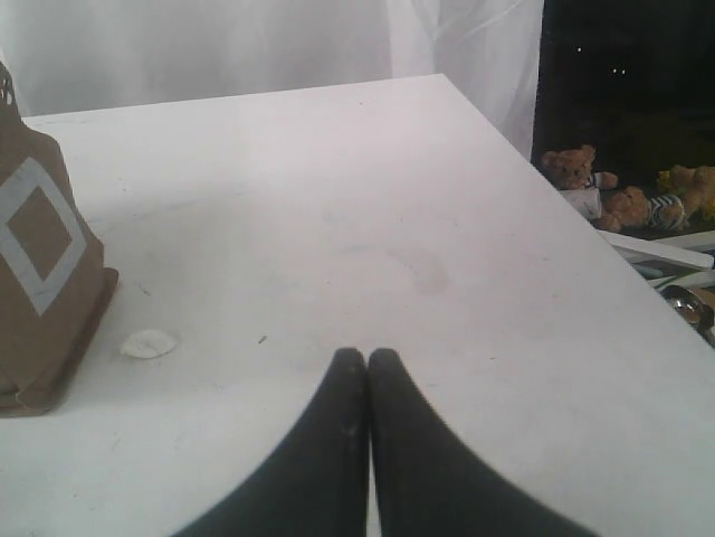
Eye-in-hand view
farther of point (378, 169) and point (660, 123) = Point (660, 123).
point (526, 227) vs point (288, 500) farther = Point (526, 227).
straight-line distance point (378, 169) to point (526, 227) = 15.6 cm.
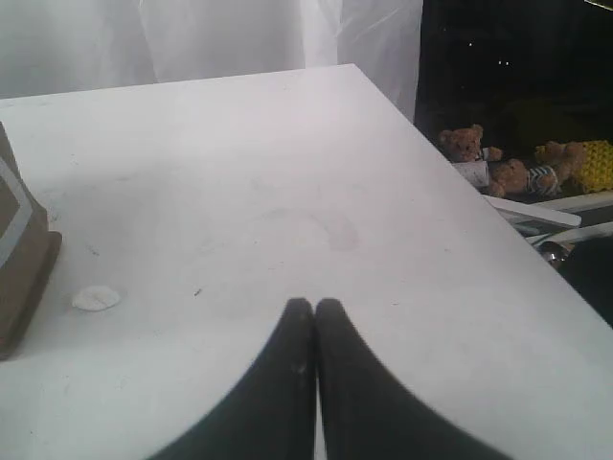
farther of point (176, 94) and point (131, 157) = Point (176, 94).
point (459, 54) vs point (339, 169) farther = Point (459, 54).
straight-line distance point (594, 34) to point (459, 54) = 60.5 cm.
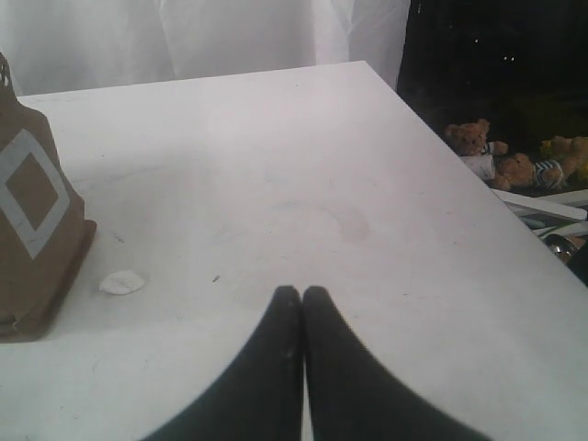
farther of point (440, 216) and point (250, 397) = Point (440, 216).
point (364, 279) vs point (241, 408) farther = Point (364, 279).
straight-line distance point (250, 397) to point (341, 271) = 29.1 cm.
